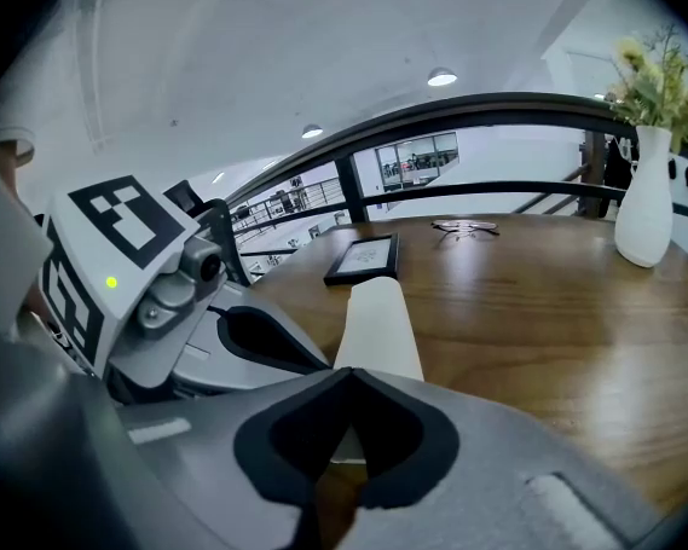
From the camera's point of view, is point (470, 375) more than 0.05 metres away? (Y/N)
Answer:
Y
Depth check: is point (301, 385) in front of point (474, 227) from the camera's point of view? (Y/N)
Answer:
Y
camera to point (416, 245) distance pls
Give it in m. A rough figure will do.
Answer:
0.31
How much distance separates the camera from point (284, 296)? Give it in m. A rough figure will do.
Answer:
0.30
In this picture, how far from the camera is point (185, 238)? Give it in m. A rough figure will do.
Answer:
0.09
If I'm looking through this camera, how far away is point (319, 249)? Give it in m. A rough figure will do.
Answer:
0.45
